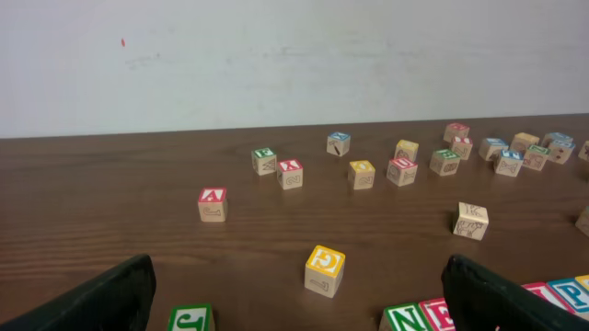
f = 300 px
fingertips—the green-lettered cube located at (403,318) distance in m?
0.179m.
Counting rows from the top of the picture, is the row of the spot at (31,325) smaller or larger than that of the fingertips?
Larger.
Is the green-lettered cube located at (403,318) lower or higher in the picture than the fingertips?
Lower.
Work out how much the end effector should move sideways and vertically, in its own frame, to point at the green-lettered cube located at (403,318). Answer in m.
0.083m to the right; 0.135m down.
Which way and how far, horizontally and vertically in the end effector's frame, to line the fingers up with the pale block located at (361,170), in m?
0.091m to the right; 0.118m down.
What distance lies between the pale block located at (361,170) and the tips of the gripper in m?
0.337m.
